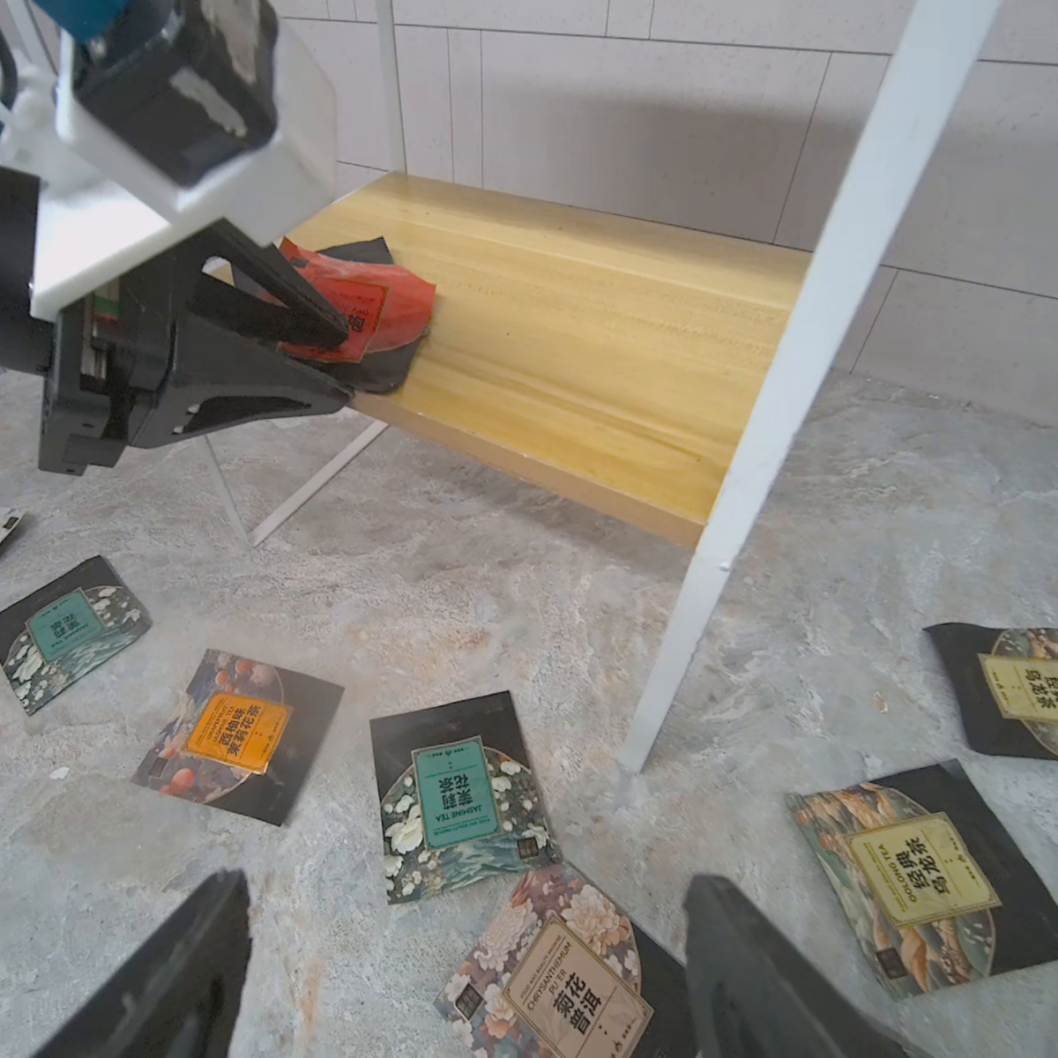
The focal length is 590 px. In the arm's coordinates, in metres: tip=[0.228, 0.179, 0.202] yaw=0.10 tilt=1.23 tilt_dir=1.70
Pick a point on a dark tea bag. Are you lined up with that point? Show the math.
Dark tea bag: at (1045, 692)
Spot straight below the gripper: below the image
Offset right in the image ~ 0.293 m
Offset up in the image ~ 0.145 m
Image right, in the arm's axes = (cos(yaw), sin(yaw)) = (cos(0.10), sin(0.10)) = (0.995, 0.100)
Image up, in the arm's axes = (-sin(yaw), cos(yaw)) = (-0.100, 0.995)
Move = offset right * image right + offset up * image up = 0.293 * (0.995, 0.100) + 0.145 * (-0.100, 0.995) = (0.277, 0.174) m
Target = tip + move = (0.228, 0.179) + (0.277, 0.174) = (0.505, 0.353) m
Length of the move = sqrt(0.277**2 + 0.174**2) = 0.327 m
Lined up (within 0.02 m)? 0.327 >= 0.02, so no
